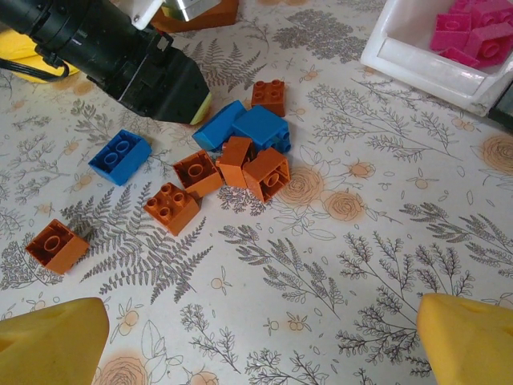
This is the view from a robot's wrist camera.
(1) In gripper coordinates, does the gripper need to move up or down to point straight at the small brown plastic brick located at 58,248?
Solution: Down.
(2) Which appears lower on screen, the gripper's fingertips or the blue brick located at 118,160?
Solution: The gripper's fingertips.
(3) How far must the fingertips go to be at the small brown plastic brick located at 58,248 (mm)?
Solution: 219mm.
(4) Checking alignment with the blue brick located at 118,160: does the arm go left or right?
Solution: Left.
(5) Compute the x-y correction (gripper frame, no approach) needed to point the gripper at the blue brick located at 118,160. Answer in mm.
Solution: Left: 131mm; down: 25mm.
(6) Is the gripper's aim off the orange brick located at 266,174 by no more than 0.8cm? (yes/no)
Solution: No.
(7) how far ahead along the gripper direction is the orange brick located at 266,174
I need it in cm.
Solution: 15cm.
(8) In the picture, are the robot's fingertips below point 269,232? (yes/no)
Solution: Yes.
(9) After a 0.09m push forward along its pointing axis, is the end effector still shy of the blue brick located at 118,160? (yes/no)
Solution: Yes.
